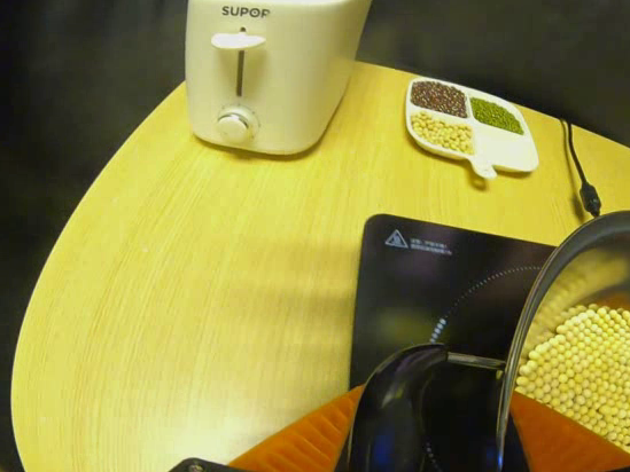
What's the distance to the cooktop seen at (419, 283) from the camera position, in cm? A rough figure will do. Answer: 20
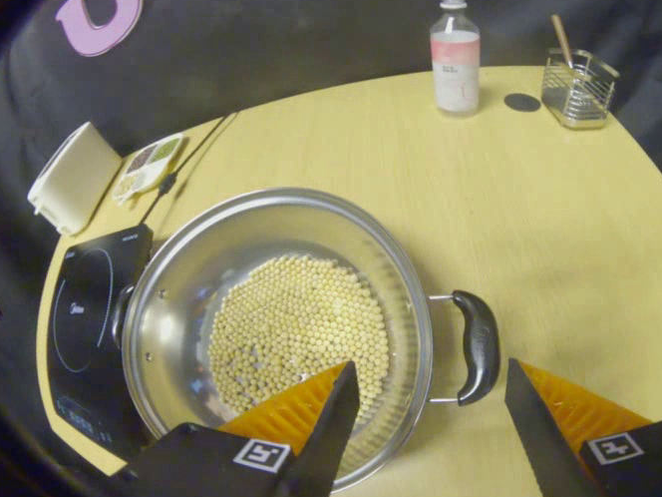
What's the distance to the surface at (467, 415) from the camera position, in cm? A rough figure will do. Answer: 20
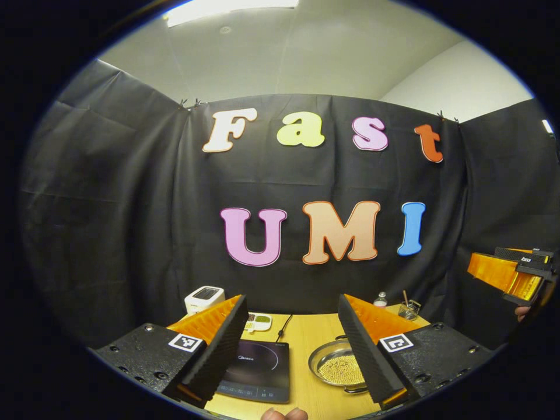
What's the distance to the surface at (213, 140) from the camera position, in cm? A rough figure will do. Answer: 88
